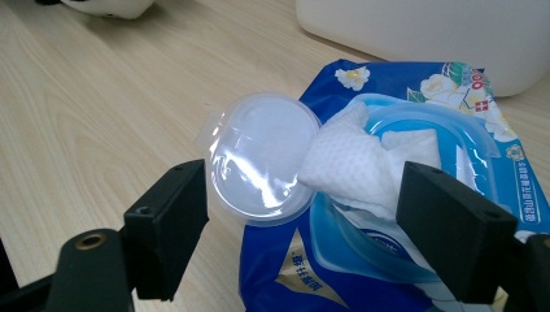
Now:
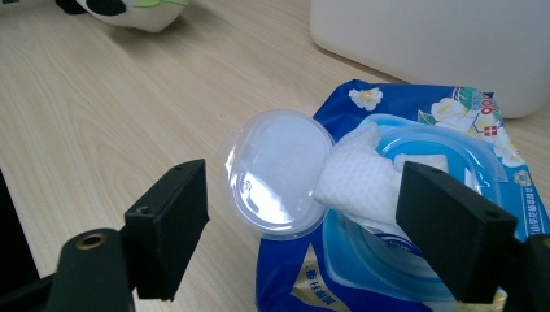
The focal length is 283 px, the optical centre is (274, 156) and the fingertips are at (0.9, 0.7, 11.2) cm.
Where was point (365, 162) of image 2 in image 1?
[351, 140]
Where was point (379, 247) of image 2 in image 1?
[367, 229]
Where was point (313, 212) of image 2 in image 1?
[299, 196]
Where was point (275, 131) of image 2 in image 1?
[258, 114]
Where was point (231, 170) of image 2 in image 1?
[213, 156]
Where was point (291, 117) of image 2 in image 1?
[275, 100]
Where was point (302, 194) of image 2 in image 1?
[288, 178]
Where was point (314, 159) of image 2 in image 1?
[300, 141]
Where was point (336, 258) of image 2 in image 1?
[324, 242]
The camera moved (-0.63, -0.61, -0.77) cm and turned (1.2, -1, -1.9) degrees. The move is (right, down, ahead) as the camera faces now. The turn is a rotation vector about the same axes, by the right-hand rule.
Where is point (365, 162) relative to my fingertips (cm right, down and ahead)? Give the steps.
Match in image 1: (351, 140)
Lens distortion: small
Without the rotation = (351, 140) rotated by (-1.2, 1, 1.9) degrees = (357, 149)
Shift in y = 149 - 162 = -13 px
Pixels from centre = 149 - 156 = -7 px
Depth = (focal length * move down - pixels from centre * move ahead) / shift = (283 * (-0.61) - (-7) * (-0.77)) / (-13) = (-172.63 - 5.39) / (-13) = -178.02 / (-13) = 13.7 cm
Right of the camera = (x - centre x) * depth / focal length = (365 - 274) * 13.7 / 283 = 4.4 cm
Down from the camera = (y - centre y) * depth / focal length = (162 - 156) * 13.7 / 283 = 0.3 cm
Offset = (right, down, depth) - fingertips = (4.4, 0.3, 13.7) - (0.9, 0.7, 11.2) = (3.5, -0.4, 2.5) cm
Between the fingers? no
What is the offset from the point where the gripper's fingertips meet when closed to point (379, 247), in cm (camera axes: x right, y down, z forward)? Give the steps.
Match in image 1: (367, 229)
Lens distortion: small
Without the rotation = (367, 229) rotated by (-1.2, 1, 1.9) degrees = (370, 239)
Shift in x = 370 - 379 = -9 px, too small to triangulate
Depth ~ 13.7 cm
Right of the camera = (x - centre x) * depth / focal length = (379 - 274) * 13.7 / 283 = 5.1 cm
Down from the camera = (y - centre y) * depth / focal length = (247 - 156) * 13.7 / 283 = 4.4 cm
Offset = (right, down, depth) - fingertips = (5.1, 4.4, 13.7) - (0.9, 0.7, 11.2) = (4.2, 3.7, 2.5) cm
Between the fingers? no
